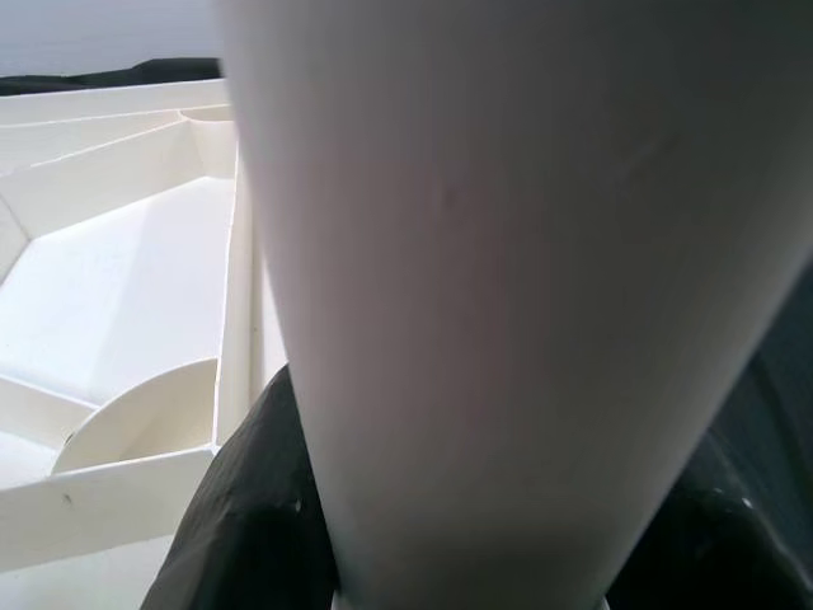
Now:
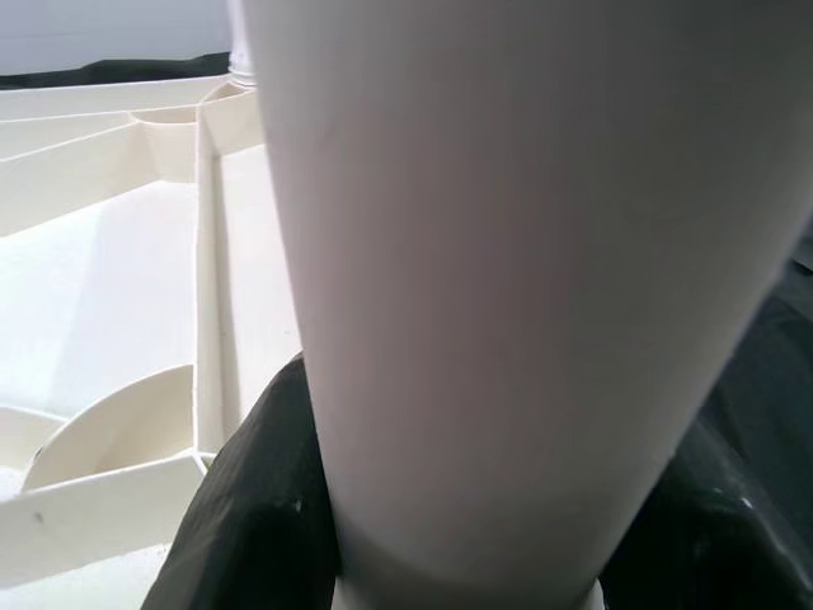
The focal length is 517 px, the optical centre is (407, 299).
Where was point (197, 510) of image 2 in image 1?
on the gripper
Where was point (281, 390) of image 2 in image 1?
on the gripper
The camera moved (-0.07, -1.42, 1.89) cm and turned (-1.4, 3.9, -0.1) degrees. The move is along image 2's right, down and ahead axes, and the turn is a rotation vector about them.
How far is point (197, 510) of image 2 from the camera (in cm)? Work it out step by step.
Same point in image 1: it moves with the camera, so can't triangulate
Estimated depth ≈ 5.7 cm
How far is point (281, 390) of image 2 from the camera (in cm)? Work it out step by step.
Same point in image 1: it moves with the camera, so can't triangulate
Estimated depth ≈ 6.7 cm
